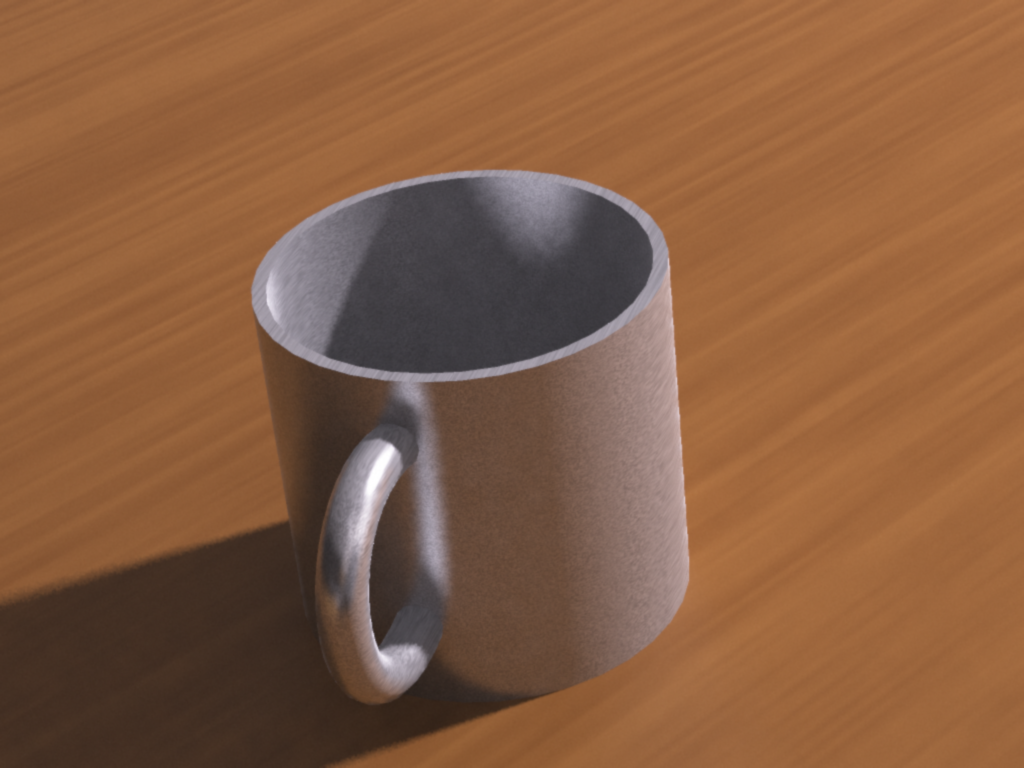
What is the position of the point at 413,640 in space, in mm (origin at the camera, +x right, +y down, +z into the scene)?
(-19, 50, 489)

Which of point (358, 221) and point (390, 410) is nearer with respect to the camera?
point (390, 410)

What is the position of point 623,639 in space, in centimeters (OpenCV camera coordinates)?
(2.3, 5.2, 51.0)

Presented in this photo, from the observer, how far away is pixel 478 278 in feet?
1.792

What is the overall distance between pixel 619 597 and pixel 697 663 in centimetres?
2.2

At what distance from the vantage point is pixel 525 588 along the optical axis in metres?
0.492

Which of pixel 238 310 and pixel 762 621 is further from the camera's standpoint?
pixel 238 310

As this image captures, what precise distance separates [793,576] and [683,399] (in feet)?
0.244

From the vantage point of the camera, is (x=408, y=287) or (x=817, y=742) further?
(x=408, y=287)

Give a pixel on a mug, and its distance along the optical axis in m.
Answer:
[480, 464], 0.476 m

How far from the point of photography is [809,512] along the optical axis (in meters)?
0.551

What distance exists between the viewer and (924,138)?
694 mm

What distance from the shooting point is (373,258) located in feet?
1.762

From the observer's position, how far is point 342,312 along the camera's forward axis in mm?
537

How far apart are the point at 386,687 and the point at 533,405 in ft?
0.196

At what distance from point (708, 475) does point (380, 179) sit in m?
0.177

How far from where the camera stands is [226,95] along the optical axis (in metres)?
0.758

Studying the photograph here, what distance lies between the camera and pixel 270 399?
50.3 centimetres
